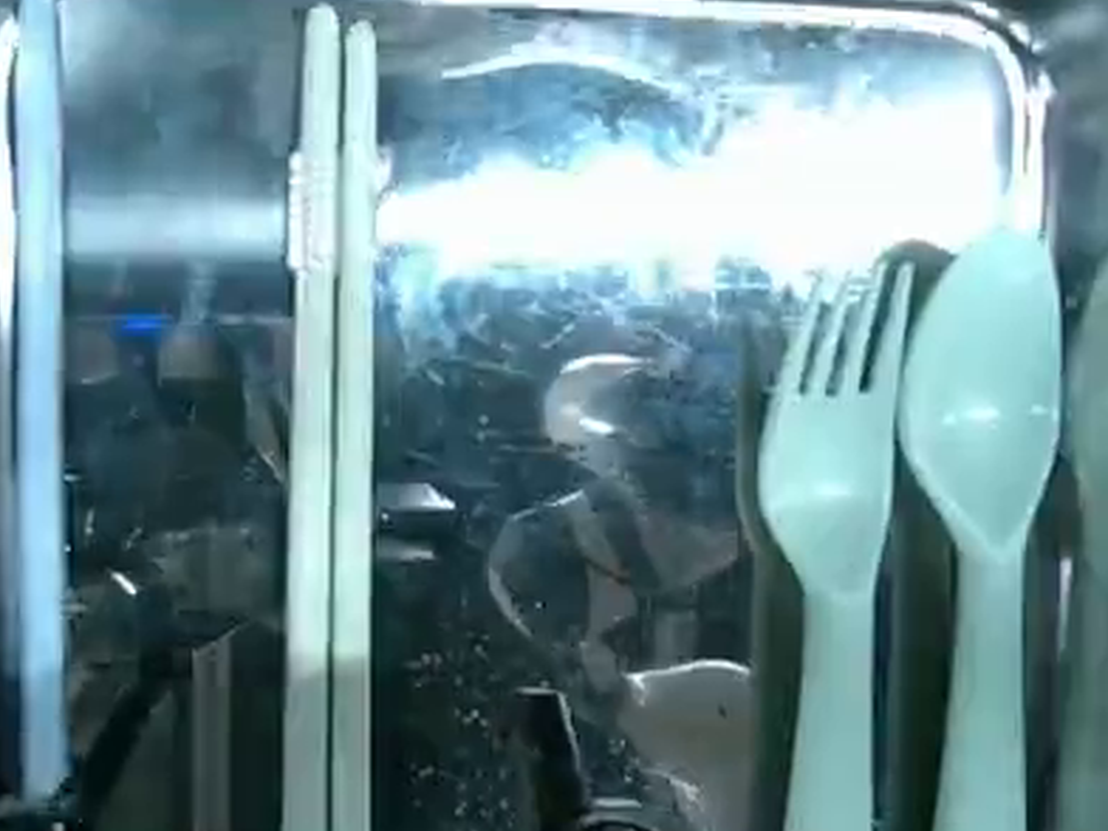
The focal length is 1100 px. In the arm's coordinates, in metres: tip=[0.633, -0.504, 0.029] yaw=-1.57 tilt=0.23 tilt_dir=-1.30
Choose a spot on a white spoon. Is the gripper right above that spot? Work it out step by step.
White spoon: at (985, 428)
Spot straight below the gripper: (327, 693)
Gap right in the picture ≈ 0.112 m
Gap up in the picture ≈ 0.041 m
Picture right, in the arm's axes = (cos(yaw), sin(yaw)) = (cos(-1.57), sin(-1.57)) = (0.001, -1.000)
Picture up, in the arm's axes = (-sin(yaw), cos(yaw)) = (1.000, 0.001)
Move = gap right * picture right + gap up * picture up = 0.112 * (0.001, -1.000) + 0.041 * (1.000, 0.001) = (0.041, -0.112) m
New position = tip + move = (0.633, -0.504) + (0.041, -0.112) = (0.674, -0.616) m
Length of the move = sqrt(0.041^2 + (-0.112)^2) = 0.119 m
Lined up (within 0.02 m)? 0.119 >= 0.02, so no
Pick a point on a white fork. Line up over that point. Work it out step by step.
White fork: at (823, 456)
Spot straight below the gripper: (327, 693)
Gap right in the picture ≈ 0.082 m
Gap up in the picture ≈ 0.037 m
Picture right, in the arm's axes = (cos(yaw), sin(yaw)) = (cos(-1.57), sin(-1.57)) = (0.001, -1.000)
Picture up, in the arm's axes = (-sin(yaw), cos(yaw)) = (1.000, 0.001)
Move = gap right * picture right + gap up * picture up = 0.082 * (0.001, -1.000) + 0.037 * (1.000, 0.001) = (0.037, -0.082) m
New position = tip + move = (0.633, -0.504) + (0.037, -0.082) = (0.670, -0.586) m
Length of the move = sqrt(0.037^2 + (-0.082)^2) = 0.090 m
Lined up before moving (within 0.02 m)? 0.090 >= 0.02, so no
